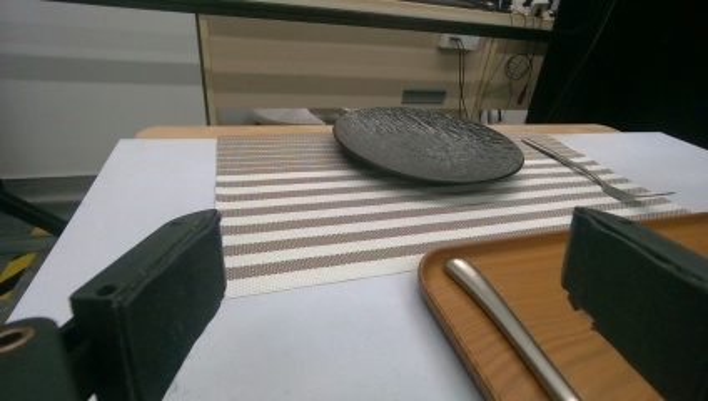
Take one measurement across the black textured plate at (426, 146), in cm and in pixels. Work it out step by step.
True span ≈ 19.8 cm
Edge pixels: (334, 126), (521, 163)
Apparent span = √((521 - 334)² + (163 - 126)²) = 191 px
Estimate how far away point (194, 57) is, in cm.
122.3
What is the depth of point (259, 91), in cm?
138.1
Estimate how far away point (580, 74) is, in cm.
134.8
